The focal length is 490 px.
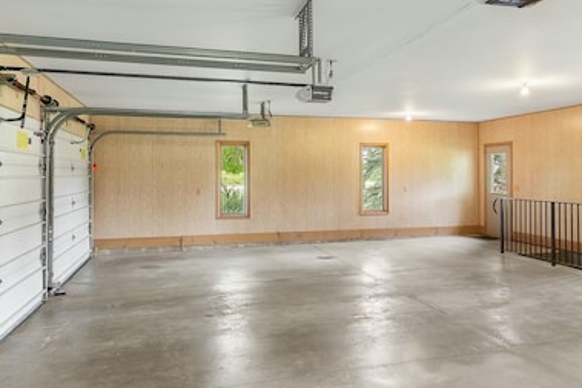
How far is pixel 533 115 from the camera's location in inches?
354

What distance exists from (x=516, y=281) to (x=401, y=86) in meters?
2.94

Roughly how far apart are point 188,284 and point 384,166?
552cm

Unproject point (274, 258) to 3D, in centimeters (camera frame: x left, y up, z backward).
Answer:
(25, -105, -813)

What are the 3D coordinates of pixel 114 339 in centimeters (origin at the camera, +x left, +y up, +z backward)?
(145, -121, -432)

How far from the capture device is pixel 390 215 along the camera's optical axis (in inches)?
410

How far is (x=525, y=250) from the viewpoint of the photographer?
8.47m

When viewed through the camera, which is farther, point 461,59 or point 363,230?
point 363,230

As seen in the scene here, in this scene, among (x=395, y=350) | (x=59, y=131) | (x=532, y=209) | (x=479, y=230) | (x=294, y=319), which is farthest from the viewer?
(x=479, y=230)

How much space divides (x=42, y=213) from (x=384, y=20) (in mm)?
4248

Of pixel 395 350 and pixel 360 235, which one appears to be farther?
pixel 360 235

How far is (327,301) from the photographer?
17.3 feet

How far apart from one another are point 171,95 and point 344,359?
5.02 meters

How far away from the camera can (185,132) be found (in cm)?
920

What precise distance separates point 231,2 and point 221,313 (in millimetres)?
2992

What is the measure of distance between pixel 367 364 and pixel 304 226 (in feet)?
21.6

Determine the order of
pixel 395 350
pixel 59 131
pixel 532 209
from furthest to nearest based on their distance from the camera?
1. pixel 532 209
2. pixel 59 131
3. pixel 395 350

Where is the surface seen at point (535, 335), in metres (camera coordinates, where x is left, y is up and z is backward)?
(-2.03, -1.17, -3.94)

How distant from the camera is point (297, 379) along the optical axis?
3.30m

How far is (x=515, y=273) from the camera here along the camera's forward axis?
641 cm

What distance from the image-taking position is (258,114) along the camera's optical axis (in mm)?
9008

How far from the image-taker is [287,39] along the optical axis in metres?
4.16

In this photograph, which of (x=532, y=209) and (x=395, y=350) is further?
(x=532, y=209)
